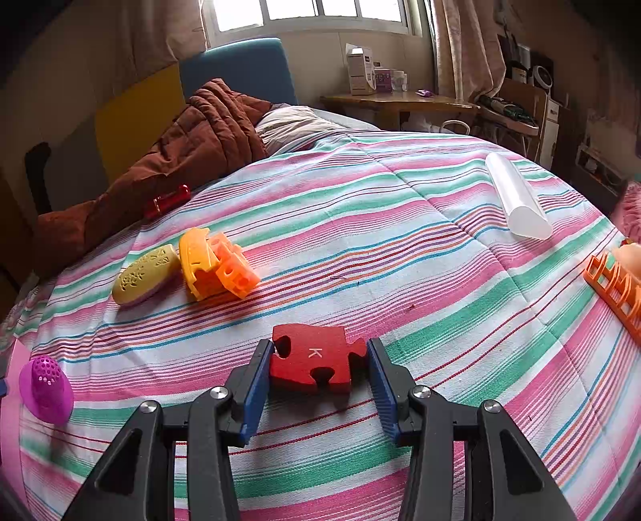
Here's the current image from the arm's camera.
If you measured from the camera, would the red cylinder at x=168, y=202 or point x=217, y=286 be closer? point x=217, y=286
Need depth of the white tube at x=517, y=198 from the camera. (in centimetres) Number only. 16
Quick one: depth of the orange block at x=214, y=264? (in centimetres) Number only. 16
Check: the yellow egg-shaped case at x=146, y=275 nearer than 10 cm to camera? No
For this image, is point x=333, y=179 less than 10 cm away from the camera? No
What's the depth to point x=293, y=91? (in centimetres) Number only. 68
